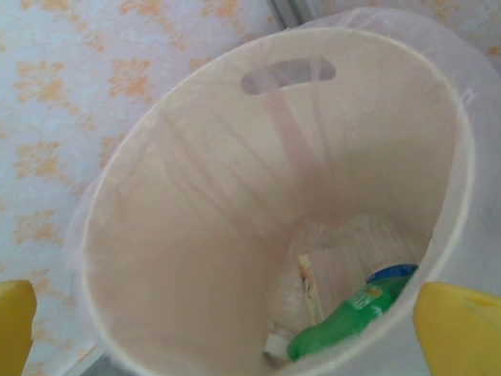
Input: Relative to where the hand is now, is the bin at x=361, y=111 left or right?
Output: right
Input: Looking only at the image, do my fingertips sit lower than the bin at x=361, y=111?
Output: yes
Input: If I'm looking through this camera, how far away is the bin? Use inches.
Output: 12.8
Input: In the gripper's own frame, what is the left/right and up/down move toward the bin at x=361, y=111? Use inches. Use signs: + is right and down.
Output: 4.6, 1.3
